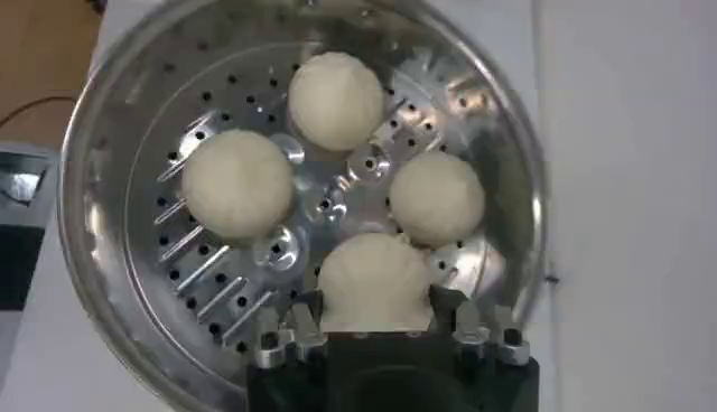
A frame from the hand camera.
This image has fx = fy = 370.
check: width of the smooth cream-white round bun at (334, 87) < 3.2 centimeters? no
